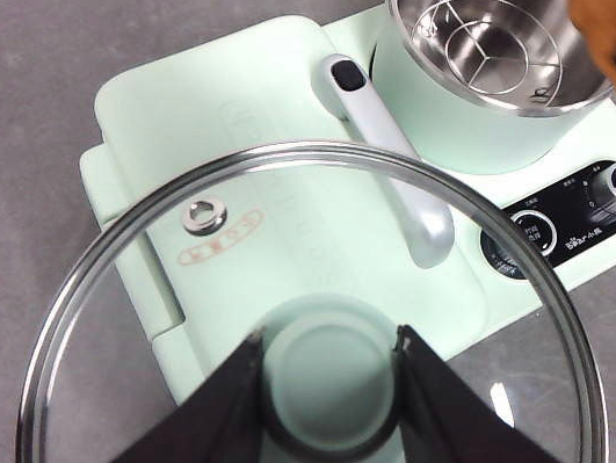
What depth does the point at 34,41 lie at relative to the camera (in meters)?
0.457

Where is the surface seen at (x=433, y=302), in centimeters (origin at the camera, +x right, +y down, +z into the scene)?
(7.4, 4.2, 30.7)

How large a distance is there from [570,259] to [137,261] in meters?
0.282

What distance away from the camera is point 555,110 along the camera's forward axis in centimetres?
29.3

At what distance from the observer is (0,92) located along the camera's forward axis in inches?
17.29

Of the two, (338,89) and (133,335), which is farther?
(133,335)

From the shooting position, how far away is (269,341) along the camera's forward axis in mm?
117

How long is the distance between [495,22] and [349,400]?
0.357m

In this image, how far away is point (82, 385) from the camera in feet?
1.208

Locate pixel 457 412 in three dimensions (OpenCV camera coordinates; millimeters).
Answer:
(24, 29, 83)

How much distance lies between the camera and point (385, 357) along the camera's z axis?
111 mm

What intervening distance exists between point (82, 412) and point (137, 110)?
0.667 feet

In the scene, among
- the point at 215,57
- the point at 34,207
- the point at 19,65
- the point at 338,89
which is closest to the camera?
the point at 338,89

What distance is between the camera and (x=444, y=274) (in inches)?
12.30

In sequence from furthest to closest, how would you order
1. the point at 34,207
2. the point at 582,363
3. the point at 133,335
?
the point at 34,207
the point at 133,335
the point at 582,363

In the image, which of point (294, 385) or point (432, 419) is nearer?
point (432, 419)

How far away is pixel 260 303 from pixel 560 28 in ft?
0.918

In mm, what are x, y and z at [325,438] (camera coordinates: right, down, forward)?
(3, 40, 104)

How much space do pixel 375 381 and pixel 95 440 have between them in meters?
0.313

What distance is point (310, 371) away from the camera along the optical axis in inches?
4.26

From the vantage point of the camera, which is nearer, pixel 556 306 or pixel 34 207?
pixel 556 306

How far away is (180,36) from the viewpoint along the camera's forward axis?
1.523 ft

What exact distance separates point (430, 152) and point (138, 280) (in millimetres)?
208
